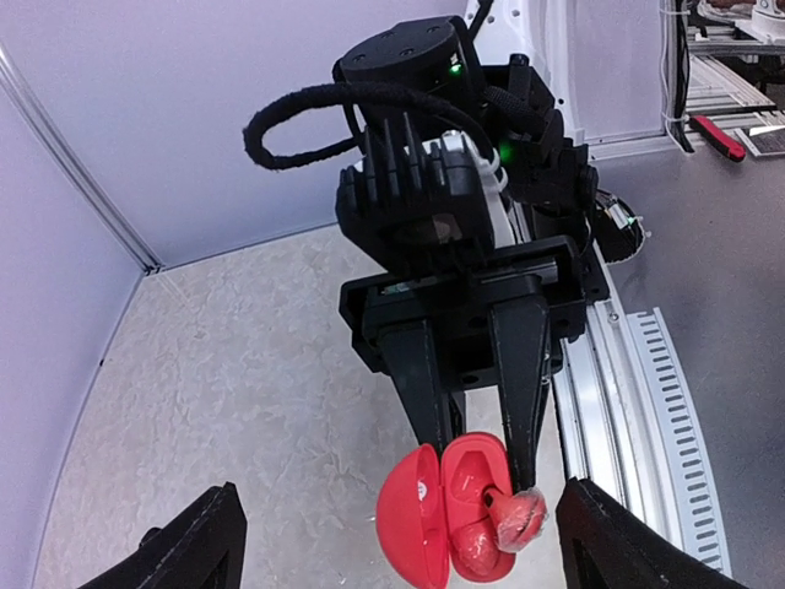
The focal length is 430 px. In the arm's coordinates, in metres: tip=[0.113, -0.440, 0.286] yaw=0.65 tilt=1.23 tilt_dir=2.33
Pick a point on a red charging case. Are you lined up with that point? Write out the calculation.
Red charging case: at (429, 502)
Going straight down, the gripper lands at: (415, 522)
Error right in the image ≈ 0.003 m
Error up in the image ≈ 0.007 m
Image right, in the arm's axes = (cos(yaw), sin(yaw)) = (cos(0.65), sin(0.65)) = (0.796, 0.605)
Image up, in the arm's axes = (-sin(yaw), cos(yaw)) = (-0.605, 0.796)
Move = error right · image right + error up · image up = 0.003 · (0.796, 0.605) + 0.007 · (-0.605, 0.796) = (-0.002, 0.007) m
Target = tip + move = (0.113, -0.440) + (-0.002, 0.007) = (0.111, -0.433) m
Distance to move = √((-0.002)² + 0.007²) = 0.007 m
Lined up (within 0.02 m)? 0.007 < 0.02, so yes
